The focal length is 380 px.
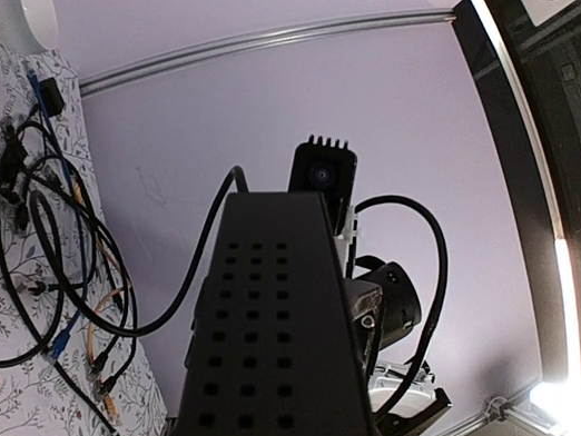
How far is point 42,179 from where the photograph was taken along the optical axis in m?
0.400

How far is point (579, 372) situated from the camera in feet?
5.672

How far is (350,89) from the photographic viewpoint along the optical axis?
0.813 meters

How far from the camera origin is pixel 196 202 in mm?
745

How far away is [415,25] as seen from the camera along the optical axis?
2.801ft

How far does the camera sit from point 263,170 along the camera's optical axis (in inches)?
30.36

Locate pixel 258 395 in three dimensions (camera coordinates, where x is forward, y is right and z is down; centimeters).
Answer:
(5.3, -0.5, 2.7)

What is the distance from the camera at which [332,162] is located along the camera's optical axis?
0.688 ft

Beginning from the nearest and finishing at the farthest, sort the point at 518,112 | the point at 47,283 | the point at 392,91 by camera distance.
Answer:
the point at 47,283, the point at 392,91, the point at 518,112

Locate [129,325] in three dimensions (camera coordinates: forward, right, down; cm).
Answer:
(60.9, -28.0, 19.2)

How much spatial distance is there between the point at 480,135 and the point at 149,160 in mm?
793

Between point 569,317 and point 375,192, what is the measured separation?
74.15 inches

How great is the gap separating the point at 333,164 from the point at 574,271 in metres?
2.288

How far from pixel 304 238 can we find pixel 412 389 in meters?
0.404

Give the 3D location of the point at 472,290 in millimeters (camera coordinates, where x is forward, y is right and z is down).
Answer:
(846, 444, 181)

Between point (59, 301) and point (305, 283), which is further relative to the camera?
point (59, 301)

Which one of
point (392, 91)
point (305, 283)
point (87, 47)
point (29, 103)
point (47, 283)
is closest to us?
point (305, 283)

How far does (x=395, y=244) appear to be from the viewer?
2.684 feet

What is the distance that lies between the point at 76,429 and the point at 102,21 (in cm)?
60.1

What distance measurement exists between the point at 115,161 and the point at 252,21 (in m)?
0.404

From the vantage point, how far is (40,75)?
0.455m

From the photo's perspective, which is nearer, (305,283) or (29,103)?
(305,283)
